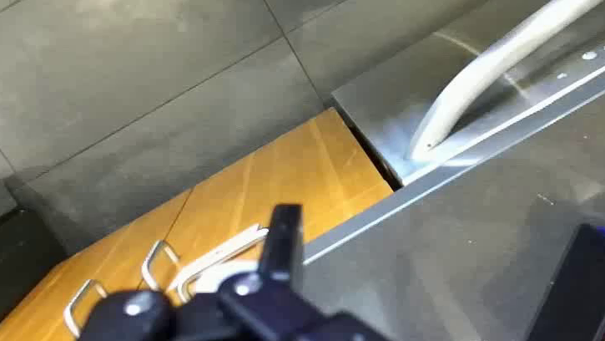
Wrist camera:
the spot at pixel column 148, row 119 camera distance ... 120.6 cm
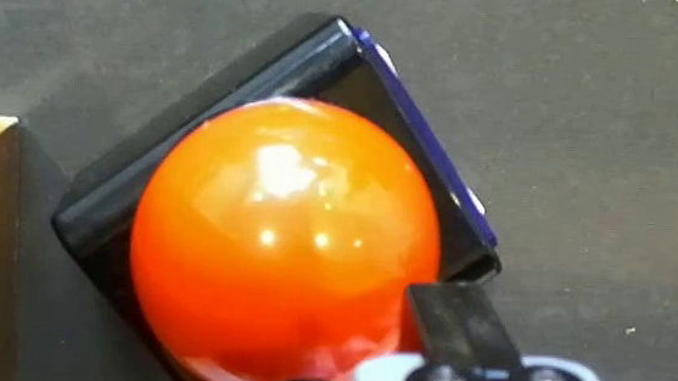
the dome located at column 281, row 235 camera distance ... 20.0 cm
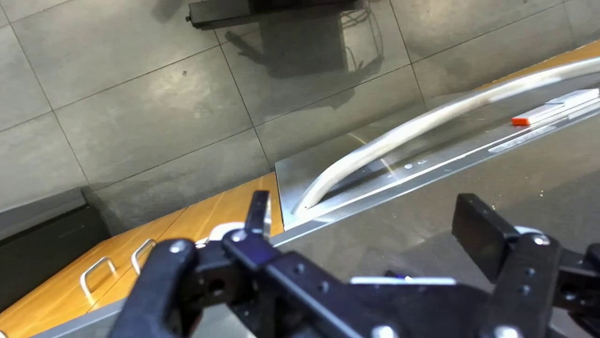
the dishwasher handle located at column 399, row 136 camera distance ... 46.2 cm
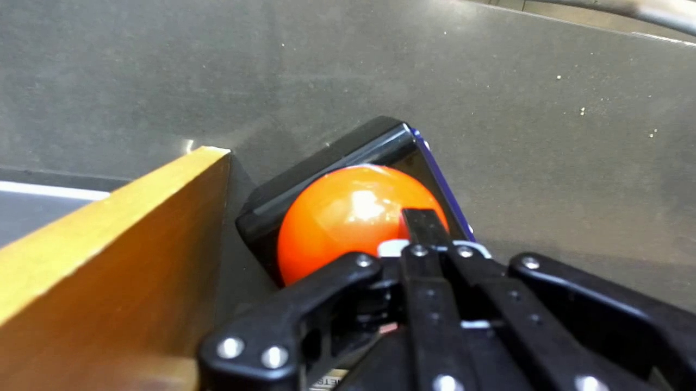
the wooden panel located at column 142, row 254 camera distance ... 12.9 cm
